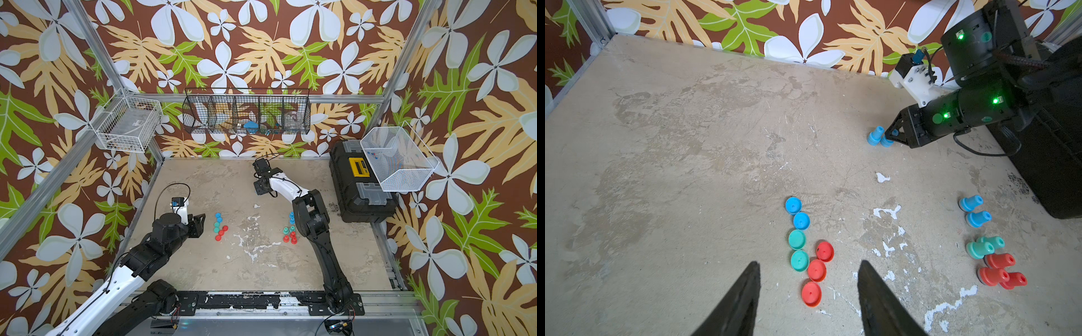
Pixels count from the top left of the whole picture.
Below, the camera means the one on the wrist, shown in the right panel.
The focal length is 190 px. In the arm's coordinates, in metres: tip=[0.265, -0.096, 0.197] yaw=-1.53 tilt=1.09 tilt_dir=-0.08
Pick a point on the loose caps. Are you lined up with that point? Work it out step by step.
Loose caps: pixel (797, 238)
Spot straight below the gripper: (777, 292)
Offset right in the image: about 0.022 m
Offset up in the image: about 0.063 m
Image right, in the arm's axes = (cos(yaw), sin(yaw)) = (cos(-1.53), sin(-1.53)) = (0.041, -0.999)
Image up, in the arm's axes = (-sin(yaw), cos(yaw)) = (0.999, 0.041)
Move = offset right * image right + offset up * image up = 0.022 * (0.041, -0.999) + 0.063 * (0.999, 0.041) = (0.064, -0.019) m
Goal = tip + move = (0.265, -0.096) + (0.064, -0.019) = (0.329, -0.115) m
Distance to move = sqrt(0.064^2 + (-0.019)^2) = 0.067 m
Lined up (within 0.02 m)? 0.067 >= 0.02, so no
